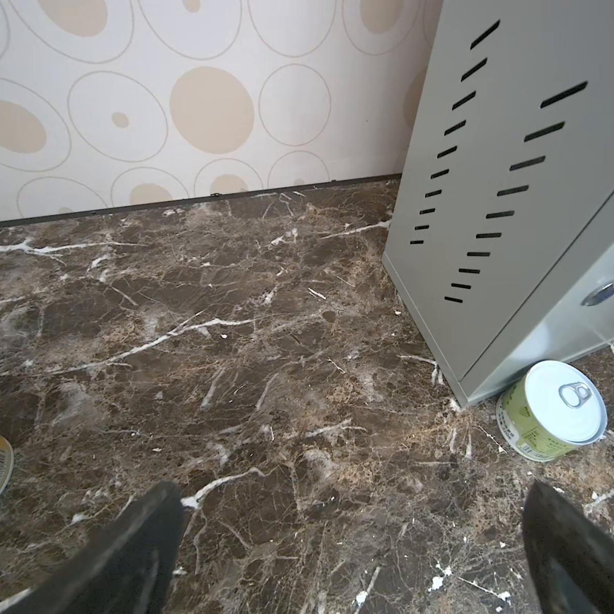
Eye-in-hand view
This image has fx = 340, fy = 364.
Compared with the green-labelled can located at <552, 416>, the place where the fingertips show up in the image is lower.
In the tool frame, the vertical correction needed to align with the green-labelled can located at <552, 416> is 0.134 m down.
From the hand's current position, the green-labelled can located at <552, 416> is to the right.
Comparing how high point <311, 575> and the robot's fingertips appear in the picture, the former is lower.
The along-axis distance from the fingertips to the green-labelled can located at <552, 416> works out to 0.171 m.
